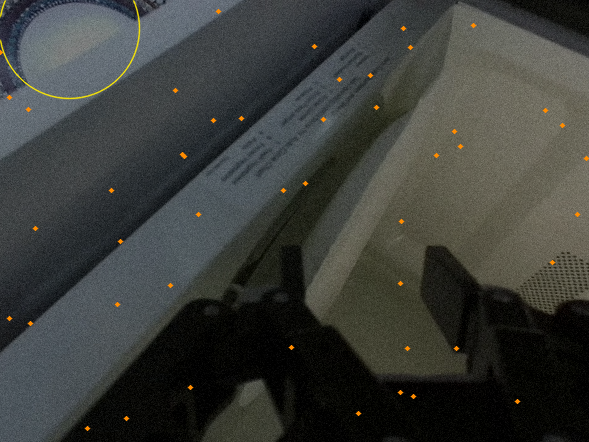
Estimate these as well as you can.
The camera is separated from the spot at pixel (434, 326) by 18 inches.
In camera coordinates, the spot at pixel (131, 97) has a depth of 6 inches.
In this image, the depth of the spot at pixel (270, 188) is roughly 7 inches.
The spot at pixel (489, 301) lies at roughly 5 inches from the camera.
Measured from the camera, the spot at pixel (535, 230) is 14 inches away.
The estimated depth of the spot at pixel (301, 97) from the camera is 8 inches.
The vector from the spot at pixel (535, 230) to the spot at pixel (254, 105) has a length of 10 inches.
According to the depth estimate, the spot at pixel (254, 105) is 9 inches from the camera.
